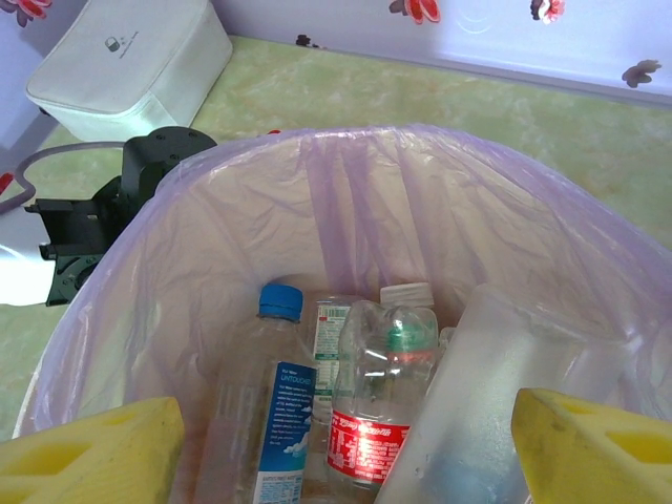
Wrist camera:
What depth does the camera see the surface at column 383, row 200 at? I'd estimate 23.2 centimeters.
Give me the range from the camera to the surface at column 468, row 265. It's about 25.8 centimeters away.
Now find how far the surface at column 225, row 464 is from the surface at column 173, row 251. Estimated: 13.6 centimeters.
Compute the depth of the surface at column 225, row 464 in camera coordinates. Maybe 24.7 centimeters.
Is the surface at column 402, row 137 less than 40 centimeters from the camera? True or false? True.
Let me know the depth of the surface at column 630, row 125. Close to 49.7 centimeters.
